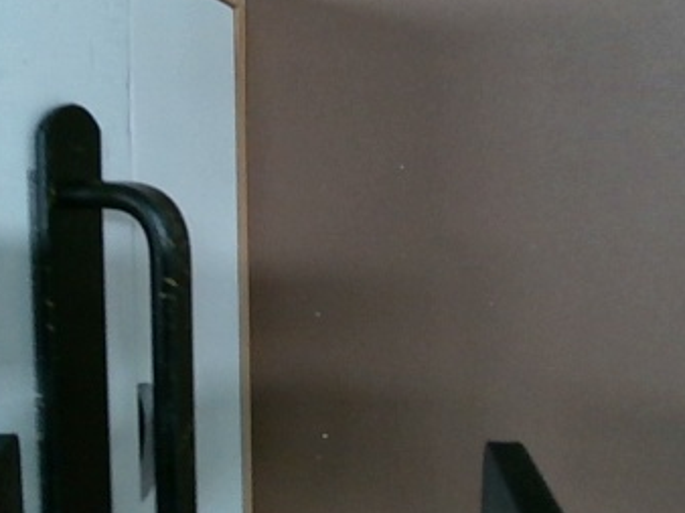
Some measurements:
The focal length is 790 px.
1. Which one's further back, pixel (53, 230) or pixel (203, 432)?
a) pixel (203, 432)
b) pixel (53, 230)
a
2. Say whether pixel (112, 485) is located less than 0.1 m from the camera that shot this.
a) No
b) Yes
a
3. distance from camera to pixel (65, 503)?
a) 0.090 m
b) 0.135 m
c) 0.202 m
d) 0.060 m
c
